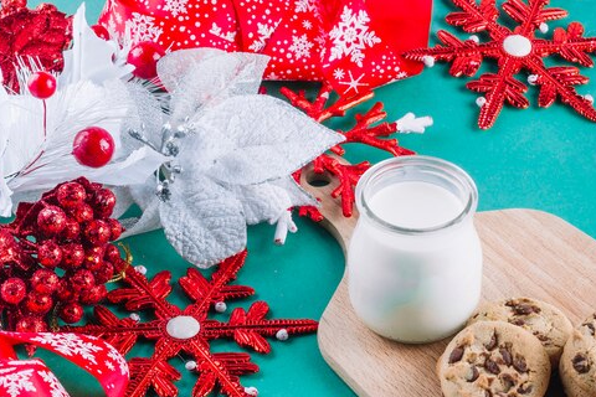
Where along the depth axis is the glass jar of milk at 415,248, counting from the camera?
69.0 cm.
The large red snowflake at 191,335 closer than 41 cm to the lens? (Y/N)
N.
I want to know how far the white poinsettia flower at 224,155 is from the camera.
76.9 cm.
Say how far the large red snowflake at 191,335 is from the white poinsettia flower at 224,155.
9.8 cm.
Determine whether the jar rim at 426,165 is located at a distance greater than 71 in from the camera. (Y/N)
N.
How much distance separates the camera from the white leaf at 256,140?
77.3 cm.
